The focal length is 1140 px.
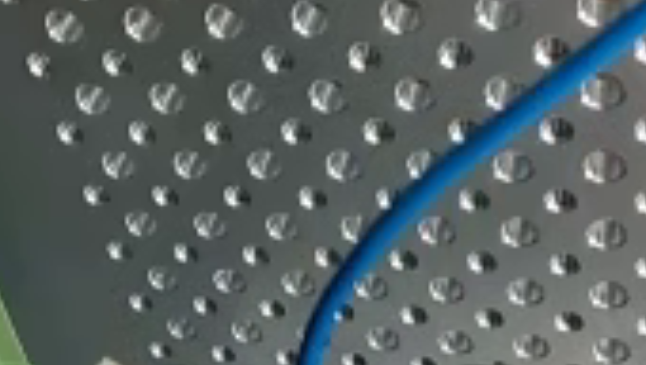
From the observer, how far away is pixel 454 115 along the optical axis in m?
0.257

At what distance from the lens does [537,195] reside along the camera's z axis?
265 millimetres

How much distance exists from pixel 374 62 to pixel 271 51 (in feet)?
0.077

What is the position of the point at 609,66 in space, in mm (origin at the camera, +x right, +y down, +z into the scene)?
(59, -24, 240)

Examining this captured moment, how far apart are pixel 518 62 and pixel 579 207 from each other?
0.134 ft

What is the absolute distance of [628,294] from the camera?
279mm

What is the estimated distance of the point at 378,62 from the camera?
10.05 inches

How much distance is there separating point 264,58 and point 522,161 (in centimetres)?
6.4

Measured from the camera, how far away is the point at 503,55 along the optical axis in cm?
24.4

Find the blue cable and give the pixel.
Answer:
[568, 77]

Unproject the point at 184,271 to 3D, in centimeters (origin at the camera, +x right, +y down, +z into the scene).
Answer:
(-3.8, 2.4, 31.2)

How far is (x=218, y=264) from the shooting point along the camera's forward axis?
307 millimetres

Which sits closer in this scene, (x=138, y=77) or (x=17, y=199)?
(x=138, y=77)

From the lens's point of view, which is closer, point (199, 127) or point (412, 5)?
point (412, 5)

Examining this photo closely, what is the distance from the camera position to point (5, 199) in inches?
12.29

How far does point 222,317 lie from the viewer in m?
0.321

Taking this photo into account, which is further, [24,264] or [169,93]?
[24,264]

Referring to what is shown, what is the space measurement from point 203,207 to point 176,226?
0.039ft
